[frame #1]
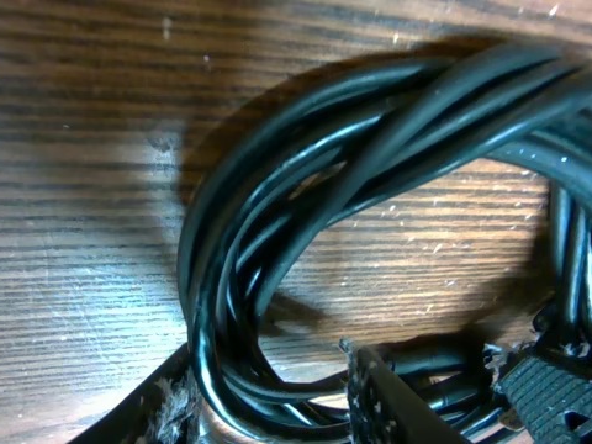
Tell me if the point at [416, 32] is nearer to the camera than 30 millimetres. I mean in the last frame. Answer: nope
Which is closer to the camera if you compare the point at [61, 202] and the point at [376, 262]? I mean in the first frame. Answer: the point at [61, 202]
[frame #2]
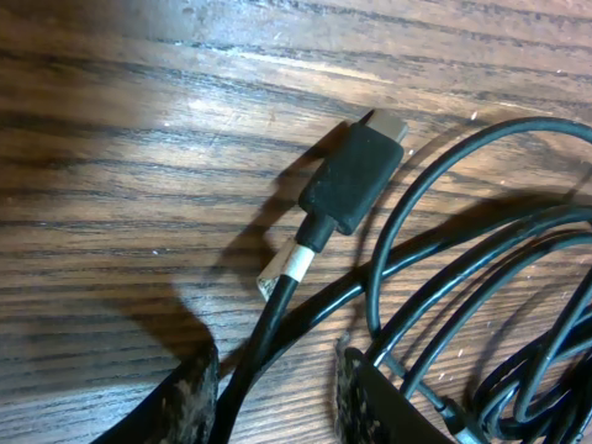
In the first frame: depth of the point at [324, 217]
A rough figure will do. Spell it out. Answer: seventy-four millimetres
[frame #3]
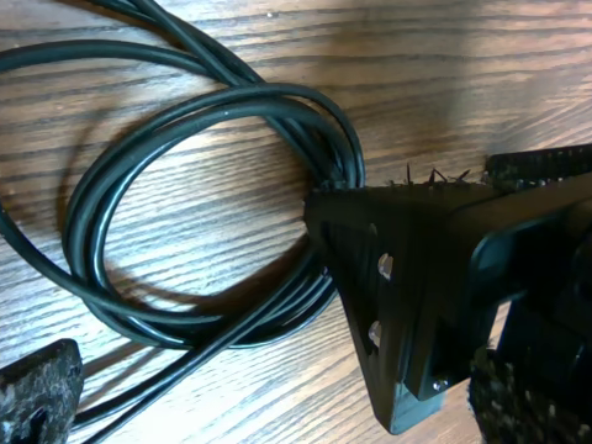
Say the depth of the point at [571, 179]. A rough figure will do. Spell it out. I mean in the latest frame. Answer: ninety-one millimetres
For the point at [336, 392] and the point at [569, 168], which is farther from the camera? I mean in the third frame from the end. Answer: the point at [336, 392]
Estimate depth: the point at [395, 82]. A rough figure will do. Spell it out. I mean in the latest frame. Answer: one hundred fifty-four millimetres
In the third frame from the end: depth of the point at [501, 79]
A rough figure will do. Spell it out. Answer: sixty-seven millimetres
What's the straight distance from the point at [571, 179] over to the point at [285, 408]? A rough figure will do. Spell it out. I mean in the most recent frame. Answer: one hundred fifty-five millimetres
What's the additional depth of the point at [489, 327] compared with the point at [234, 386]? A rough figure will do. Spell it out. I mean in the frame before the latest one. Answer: sixty millimetres
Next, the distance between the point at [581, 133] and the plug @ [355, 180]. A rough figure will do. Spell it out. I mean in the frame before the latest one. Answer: seventy-eight millimetres
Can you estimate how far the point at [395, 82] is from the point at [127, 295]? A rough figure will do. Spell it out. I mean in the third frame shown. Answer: one hundred twenty-four millimetres
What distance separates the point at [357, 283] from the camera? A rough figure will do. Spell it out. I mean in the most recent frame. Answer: one hundred twenty-three millimetres
